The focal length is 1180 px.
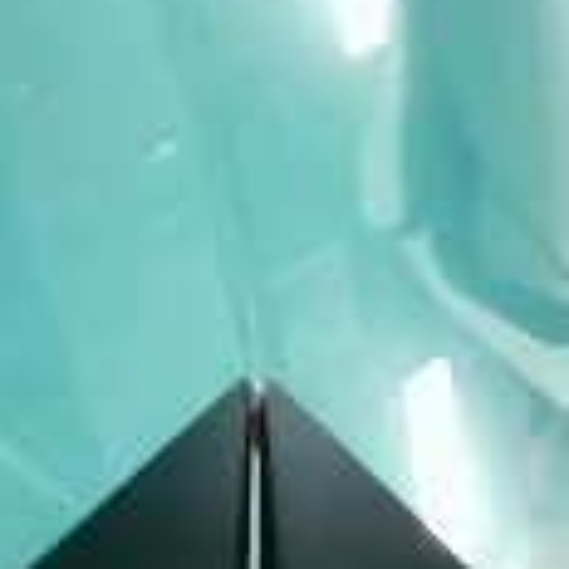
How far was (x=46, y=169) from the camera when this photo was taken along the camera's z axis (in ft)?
1.093

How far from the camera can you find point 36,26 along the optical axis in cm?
31.9

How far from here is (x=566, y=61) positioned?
468 mm

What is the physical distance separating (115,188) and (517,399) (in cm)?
23.9

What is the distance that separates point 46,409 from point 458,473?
21.1 cm

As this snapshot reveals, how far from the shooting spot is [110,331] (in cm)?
36.4

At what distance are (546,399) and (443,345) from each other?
0.083m

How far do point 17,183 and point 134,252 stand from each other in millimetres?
47

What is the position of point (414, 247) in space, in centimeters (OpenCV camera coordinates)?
(4.9, -1.4, 44.5)

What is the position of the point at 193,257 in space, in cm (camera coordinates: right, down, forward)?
(-2.9, -0.9, 37.6)

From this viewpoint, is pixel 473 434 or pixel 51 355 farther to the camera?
pixel 473 434

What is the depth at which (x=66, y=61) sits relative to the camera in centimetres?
32.7

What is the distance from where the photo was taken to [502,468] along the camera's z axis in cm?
52.5

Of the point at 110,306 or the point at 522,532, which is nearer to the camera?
the point at 110,306

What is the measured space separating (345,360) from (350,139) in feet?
0.279

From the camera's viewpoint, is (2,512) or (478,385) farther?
(478,385)

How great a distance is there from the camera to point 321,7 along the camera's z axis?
0.380 m

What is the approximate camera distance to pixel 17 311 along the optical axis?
341 mm

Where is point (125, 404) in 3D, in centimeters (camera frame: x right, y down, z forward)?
(-5.1, 3.8, 37.7)

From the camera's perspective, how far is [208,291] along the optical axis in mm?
385

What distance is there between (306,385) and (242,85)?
118 millimetres
